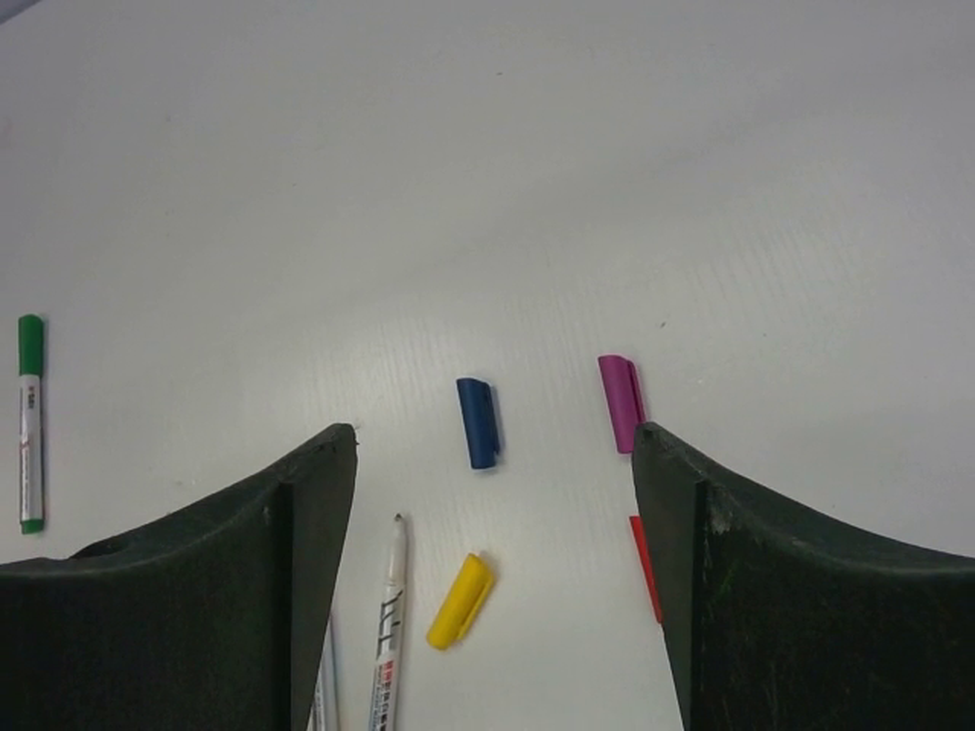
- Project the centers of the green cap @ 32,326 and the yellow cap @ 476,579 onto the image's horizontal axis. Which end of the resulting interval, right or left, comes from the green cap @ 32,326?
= left
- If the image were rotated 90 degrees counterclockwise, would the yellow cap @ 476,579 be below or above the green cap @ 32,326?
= above
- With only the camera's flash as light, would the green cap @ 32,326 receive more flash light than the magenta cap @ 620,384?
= no
